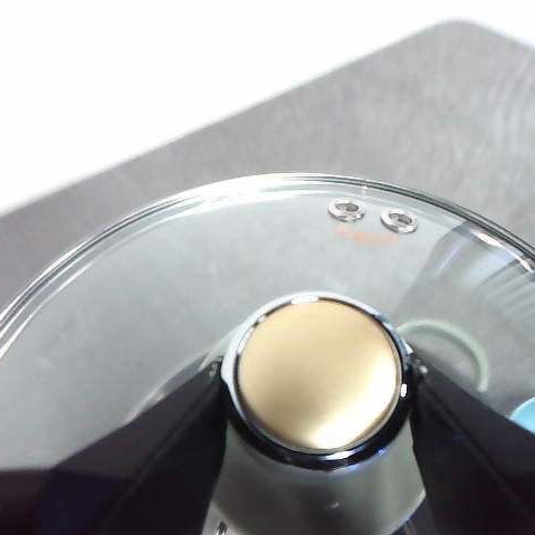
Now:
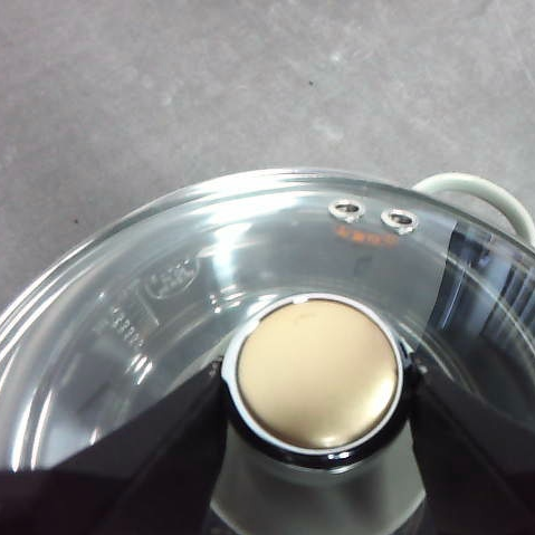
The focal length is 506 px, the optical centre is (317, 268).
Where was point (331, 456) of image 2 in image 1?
moved
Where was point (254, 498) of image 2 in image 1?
moved
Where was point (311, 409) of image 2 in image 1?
moved
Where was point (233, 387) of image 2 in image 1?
moved
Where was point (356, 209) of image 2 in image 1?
moved
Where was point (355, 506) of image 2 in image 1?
moved
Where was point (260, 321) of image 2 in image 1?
moved
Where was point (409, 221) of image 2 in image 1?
moved
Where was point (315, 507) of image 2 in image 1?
moved
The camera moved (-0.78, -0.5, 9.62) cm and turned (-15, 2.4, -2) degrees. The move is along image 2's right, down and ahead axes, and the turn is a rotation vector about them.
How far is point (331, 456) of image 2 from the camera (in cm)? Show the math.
Same point in image 1: it moved, so can't triangulate
Depth by eye ≈ 10.0 cm
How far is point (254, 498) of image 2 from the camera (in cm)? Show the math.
Same point in image 1: it moved, so can't triangulate
Depth by eye ≈ 11.7 cm
